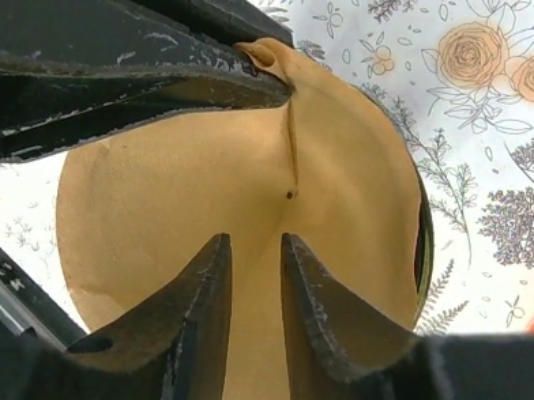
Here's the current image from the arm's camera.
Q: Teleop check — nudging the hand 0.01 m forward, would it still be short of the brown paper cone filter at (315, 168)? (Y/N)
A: Y
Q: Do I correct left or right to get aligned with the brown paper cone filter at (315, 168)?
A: Right
